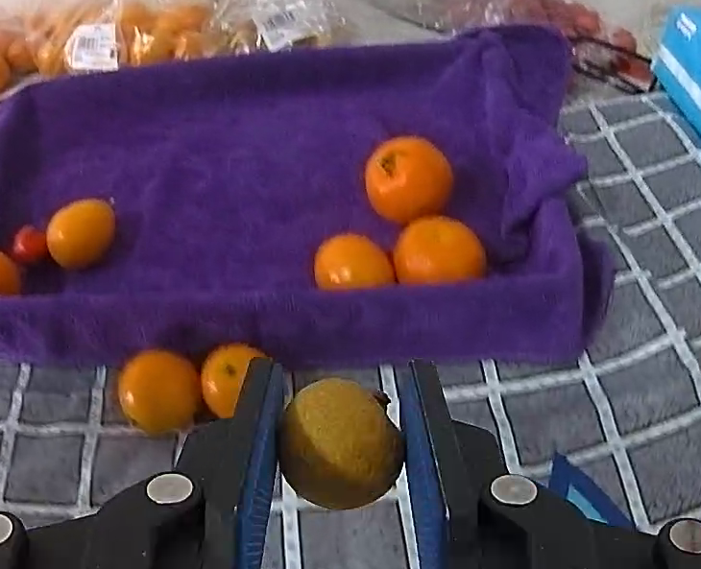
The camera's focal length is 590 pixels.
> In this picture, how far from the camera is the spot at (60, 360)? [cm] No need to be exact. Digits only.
24
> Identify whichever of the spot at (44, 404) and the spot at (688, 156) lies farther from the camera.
spot at (688, 156)
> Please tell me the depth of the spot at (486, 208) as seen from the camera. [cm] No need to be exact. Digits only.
29
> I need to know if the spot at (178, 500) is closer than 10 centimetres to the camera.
Yes.
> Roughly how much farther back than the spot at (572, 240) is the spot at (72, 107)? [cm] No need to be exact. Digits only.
12
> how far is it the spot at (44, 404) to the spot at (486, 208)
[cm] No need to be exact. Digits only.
23
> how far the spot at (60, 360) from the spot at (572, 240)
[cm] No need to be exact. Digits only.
23
